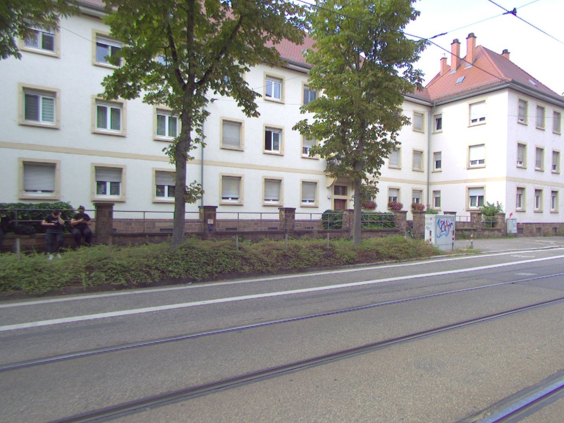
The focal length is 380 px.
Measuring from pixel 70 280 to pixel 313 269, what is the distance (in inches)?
234

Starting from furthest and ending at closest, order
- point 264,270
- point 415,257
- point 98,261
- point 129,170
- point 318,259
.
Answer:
point 129,170
point 415,257
point 318,259
point 264,270
point 98,261

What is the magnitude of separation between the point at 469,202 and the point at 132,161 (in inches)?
925

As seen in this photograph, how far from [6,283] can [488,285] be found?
9621 millimetres

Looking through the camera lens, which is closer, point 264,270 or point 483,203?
point 264,270

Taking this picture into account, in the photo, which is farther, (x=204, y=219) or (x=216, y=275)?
(x=204, y=219)

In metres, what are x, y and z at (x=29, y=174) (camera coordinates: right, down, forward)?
(-10.87, -1.54, 16.33)

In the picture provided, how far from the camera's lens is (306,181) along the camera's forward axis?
24381mm

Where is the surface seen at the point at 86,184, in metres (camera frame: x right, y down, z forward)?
(-8.95, -1.17, 17.41)

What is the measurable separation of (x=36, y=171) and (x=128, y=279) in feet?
38.3

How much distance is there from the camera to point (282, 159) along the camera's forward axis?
23.2 m

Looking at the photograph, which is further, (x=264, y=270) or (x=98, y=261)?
(x=264, y=270)

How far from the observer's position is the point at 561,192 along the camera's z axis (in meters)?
31.6

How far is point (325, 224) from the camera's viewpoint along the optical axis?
2097cm

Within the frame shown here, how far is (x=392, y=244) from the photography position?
13.4 metres

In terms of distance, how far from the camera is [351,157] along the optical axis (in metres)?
13.0

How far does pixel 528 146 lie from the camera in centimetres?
2789

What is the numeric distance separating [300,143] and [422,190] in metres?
12.5

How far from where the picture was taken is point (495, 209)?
1027 inches

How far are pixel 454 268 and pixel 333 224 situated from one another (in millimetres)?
10405

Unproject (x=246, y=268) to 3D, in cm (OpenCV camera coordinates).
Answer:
(-91, 139, 954)

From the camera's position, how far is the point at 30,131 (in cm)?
1623

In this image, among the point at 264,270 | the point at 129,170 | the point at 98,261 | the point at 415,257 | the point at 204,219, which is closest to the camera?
the point at 98,261
